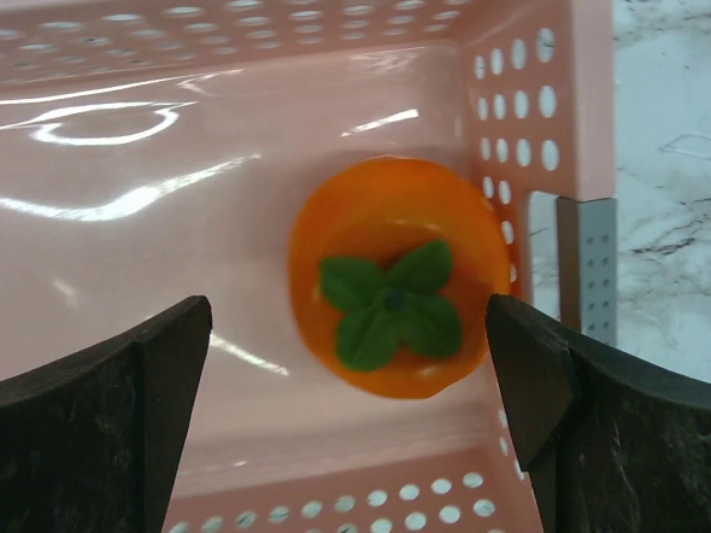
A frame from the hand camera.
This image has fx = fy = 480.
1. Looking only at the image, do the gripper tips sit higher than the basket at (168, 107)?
No.
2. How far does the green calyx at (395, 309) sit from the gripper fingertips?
Around 15 millimetres, I'd say.
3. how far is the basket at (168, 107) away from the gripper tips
It's 109 millimetres.
